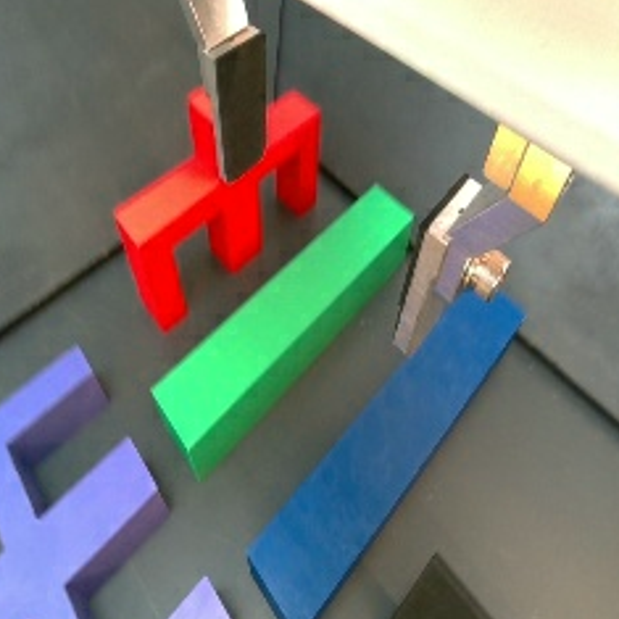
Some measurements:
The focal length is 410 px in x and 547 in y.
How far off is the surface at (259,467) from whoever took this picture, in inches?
9.8
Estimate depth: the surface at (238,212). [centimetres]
29.4
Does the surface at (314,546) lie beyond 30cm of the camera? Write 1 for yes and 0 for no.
0
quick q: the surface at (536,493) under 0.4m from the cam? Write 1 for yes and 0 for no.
1
